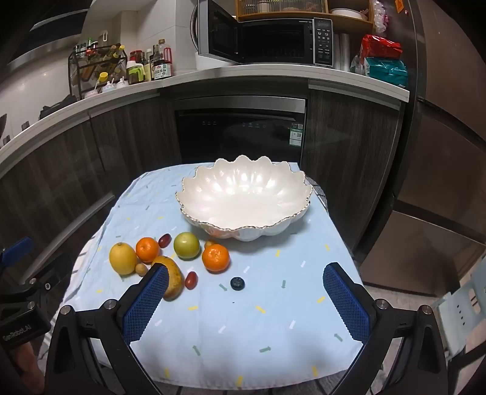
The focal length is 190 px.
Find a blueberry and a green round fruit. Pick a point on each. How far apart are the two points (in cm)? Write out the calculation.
Blueberry: pixel (237, 283), depth ≈ 26.5 cm
Green round fruit: pixel (186, 243), depth ≈ 29.9 cm
Offset across the image ≈ 10.2 cm
Depth offset = 29.9 - 26.5 = 3.4 cm
Distance = √(offset across the image² + depth offset²) = √(10.2² + 3.4²) = 10.8 cm
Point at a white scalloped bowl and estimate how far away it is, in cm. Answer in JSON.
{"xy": [243, 199], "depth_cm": 44.5}
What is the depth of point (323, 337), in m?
0.19
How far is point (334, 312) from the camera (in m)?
0.22
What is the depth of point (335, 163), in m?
0.59
